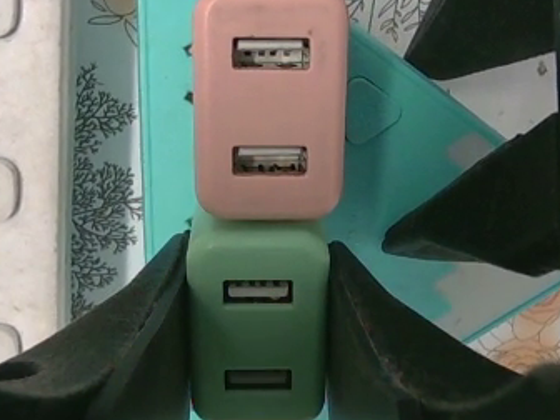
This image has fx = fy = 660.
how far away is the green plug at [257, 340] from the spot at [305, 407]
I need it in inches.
0.7 inches
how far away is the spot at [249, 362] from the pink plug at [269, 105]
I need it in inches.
1.9 inches
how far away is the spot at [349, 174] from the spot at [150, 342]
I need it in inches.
3.2 inches
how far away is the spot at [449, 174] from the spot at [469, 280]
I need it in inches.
1.2 inches
